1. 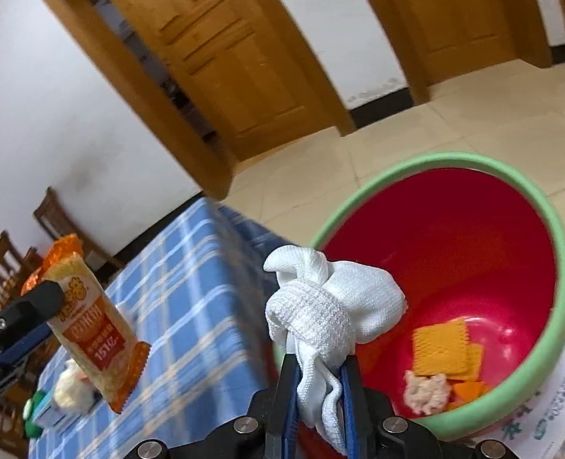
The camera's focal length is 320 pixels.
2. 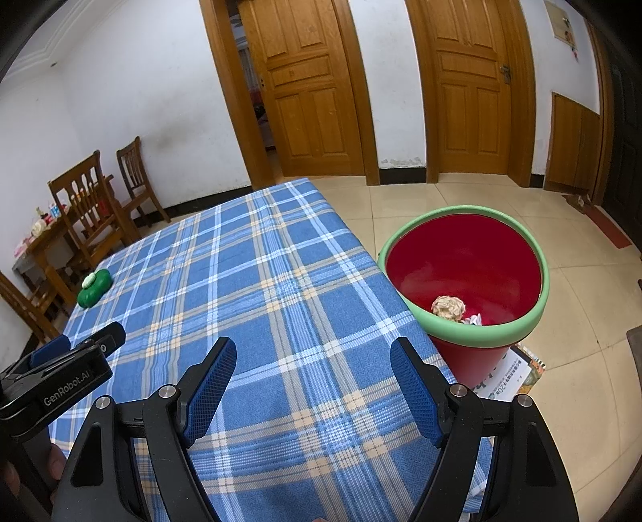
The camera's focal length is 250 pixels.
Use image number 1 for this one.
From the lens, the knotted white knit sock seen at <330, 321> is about ten centimetres away.
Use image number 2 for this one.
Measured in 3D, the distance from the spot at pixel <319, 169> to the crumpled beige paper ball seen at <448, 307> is one hundred eighty-three centimetres.
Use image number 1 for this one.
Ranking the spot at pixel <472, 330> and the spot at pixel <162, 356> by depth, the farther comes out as the spot at pixel <472, 330>.
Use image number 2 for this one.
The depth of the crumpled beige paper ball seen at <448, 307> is forty-four centimetres.
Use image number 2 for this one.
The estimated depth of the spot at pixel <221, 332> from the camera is twenty-three centimetres.
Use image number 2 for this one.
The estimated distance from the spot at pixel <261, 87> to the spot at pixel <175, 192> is one hundred twenty-one centimetres.
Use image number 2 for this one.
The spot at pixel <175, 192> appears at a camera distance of one hundred ninety-four centimetres.
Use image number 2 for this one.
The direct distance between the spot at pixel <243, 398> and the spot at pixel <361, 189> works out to one hundred seventy-one centimetres.
